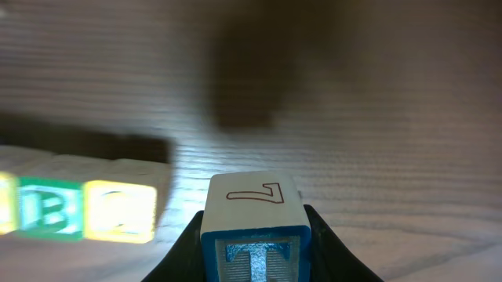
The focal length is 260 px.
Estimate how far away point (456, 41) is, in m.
0.135
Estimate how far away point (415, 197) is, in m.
0.157
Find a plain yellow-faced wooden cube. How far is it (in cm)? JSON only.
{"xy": [119, 203], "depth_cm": 11.3}
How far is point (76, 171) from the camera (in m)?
0.121
